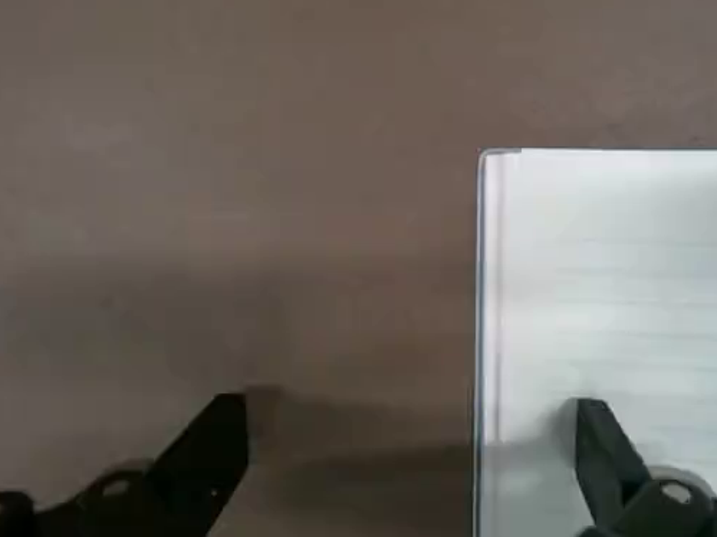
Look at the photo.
Give the horizontal offset in the image from the fingertips to the notebook.
=> Right by 78 millimeters.
Up or down, in the image from the gripper's camera, to point the fingers at the notebook?
=> Up.
